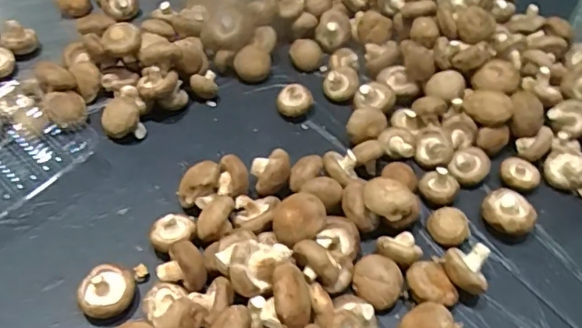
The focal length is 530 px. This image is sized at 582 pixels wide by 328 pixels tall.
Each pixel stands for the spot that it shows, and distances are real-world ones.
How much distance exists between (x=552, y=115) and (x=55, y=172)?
1.752ft

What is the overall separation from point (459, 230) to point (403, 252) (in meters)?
0.070

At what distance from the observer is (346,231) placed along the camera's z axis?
492 mm

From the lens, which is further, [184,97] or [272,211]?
[184,97]

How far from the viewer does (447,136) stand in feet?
1.873

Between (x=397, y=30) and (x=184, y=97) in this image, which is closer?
(x=184, y=97)

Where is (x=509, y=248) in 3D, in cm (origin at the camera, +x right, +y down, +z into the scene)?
(21.4, 8.3, 51.9)

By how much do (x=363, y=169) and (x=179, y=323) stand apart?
256 millimetres

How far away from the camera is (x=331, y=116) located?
0.642 meters

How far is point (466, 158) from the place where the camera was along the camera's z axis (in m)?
0.560

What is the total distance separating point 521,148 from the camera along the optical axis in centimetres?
59.5

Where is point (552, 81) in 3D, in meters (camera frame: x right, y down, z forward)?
(0.310, -0.097, 0.627)

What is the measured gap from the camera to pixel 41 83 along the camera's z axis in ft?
1.873

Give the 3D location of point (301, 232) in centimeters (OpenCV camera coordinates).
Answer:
(0.9, 6.0, 46.9)

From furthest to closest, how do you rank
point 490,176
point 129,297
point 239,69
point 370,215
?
point 239,69
point 490,176
point 370,215
point 129,297

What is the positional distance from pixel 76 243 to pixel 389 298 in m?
0.292

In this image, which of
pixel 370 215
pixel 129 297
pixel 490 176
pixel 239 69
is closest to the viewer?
pixel 129 297

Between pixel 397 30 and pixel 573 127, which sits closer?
pixel 573 127

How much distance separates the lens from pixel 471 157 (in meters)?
0.561

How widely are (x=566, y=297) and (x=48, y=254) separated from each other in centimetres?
48.0

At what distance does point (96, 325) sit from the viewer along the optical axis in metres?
0.438

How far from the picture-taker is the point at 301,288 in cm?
38.9

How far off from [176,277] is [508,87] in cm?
42.9
